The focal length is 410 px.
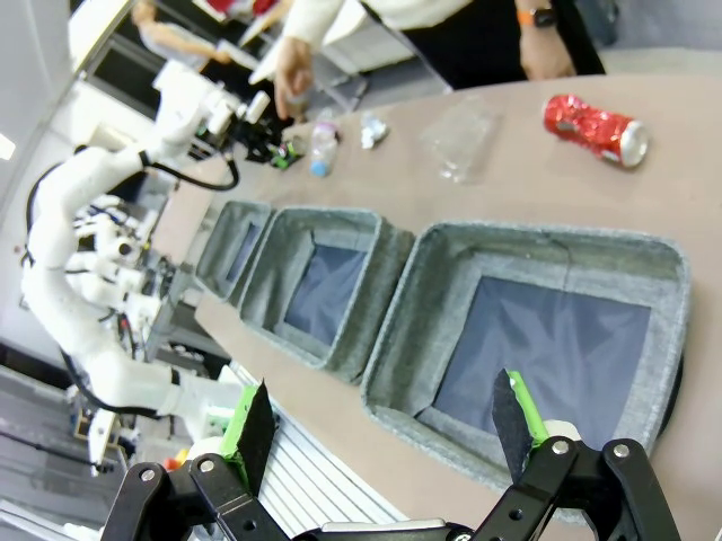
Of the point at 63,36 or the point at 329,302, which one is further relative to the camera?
the point at 63,36

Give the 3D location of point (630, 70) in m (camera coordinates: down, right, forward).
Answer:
(-0.895, 1.155, 1.328)

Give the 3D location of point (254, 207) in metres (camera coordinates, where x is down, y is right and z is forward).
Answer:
(-0.176, -0.255, 0.976)

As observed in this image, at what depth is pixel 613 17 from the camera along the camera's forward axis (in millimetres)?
1406

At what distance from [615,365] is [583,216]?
169mm

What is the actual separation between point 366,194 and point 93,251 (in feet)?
6.128

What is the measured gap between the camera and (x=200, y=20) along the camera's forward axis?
15.993ft

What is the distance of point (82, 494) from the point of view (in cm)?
273.3

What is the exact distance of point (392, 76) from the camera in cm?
271.5

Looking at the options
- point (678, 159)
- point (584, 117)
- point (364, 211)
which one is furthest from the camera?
point (364, 211)

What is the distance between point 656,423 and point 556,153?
34.4cm

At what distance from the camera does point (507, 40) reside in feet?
2.081

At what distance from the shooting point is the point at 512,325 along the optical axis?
414mm

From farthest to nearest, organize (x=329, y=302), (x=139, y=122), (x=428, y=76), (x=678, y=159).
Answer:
(x=139, y=122) → (x=428, y=76) → (x=329, y=302) → (x=678, y=159)

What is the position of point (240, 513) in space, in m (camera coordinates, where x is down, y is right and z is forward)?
(0.051, -0.026, 0.079)

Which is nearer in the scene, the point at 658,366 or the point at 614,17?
the point at 658,366

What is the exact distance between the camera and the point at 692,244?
0.984 feet

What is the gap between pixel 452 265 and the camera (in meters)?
0.479

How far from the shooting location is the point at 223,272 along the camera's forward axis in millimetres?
1024

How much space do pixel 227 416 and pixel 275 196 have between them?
56.2cm

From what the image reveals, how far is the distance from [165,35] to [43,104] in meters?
2.940

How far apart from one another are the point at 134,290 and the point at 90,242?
14.81 inches

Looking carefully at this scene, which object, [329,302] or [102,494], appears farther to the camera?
[102,494]
